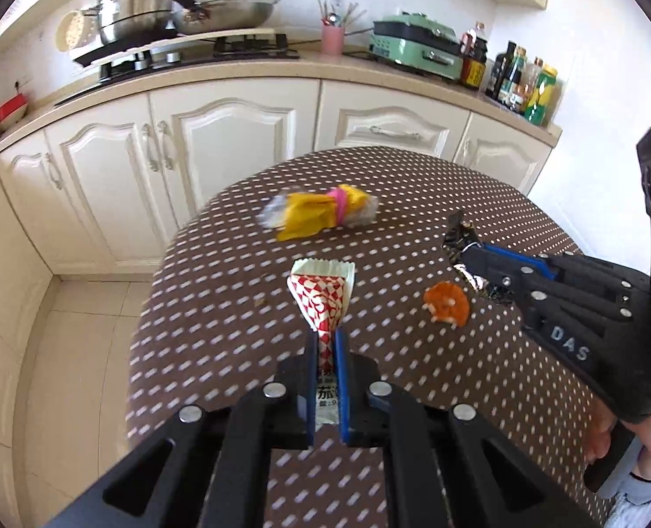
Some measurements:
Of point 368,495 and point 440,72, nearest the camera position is point 368,495.
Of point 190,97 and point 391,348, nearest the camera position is point 391,348.
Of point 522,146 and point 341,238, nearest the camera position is point 341,238.
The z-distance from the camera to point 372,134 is 619 millimeters.
